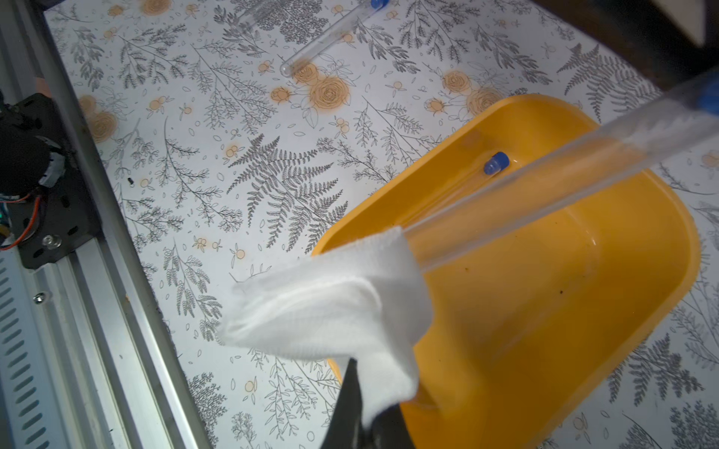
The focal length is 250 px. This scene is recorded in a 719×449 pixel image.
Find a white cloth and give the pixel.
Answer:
(334, 311)

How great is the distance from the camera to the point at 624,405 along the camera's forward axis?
0.194 metres

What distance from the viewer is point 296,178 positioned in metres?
0.259

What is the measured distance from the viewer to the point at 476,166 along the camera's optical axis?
0.243 metres

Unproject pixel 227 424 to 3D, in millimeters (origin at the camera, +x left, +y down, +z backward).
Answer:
(111, 150, -204)

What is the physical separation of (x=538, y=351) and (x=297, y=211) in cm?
22.9

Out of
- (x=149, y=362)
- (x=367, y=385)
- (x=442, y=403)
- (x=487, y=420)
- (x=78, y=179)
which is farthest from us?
(x=78, y=179)

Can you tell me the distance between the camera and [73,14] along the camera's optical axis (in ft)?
1.112

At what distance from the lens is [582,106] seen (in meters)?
0.264

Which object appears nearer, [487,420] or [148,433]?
[487,420]

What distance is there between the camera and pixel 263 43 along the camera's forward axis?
30.8 centimetres

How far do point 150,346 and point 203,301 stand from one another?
5.7 centimetres

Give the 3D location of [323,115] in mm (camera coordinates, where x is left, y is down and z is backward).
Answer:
(43, -115, -277)

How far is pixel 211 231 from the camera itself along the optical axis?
249 mm

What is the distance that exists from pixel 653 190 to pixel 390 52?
26.6 cm

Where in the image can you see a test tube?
(544, 175)

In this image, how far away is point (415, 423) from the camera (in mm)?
179

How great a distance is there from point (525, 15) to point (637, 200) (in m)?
0.246

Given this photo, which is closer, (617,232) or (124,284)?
(617,232)
